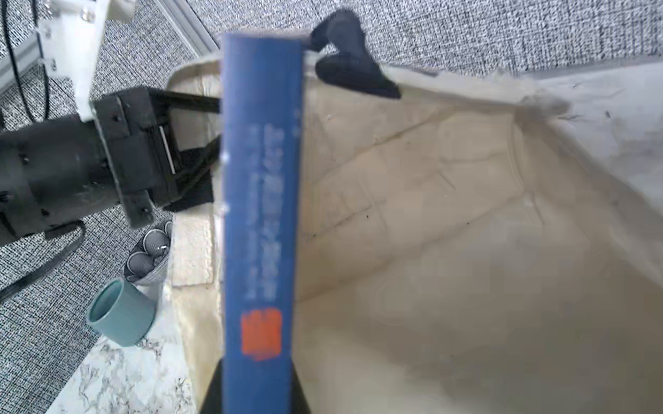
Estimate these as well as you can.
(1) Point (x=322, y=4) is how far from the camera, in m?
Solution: 0.601
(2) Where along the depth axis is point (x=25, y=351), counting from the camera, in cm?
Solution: 52.8
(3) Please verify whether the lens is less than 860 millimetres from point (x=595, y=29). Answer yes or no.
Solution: yes
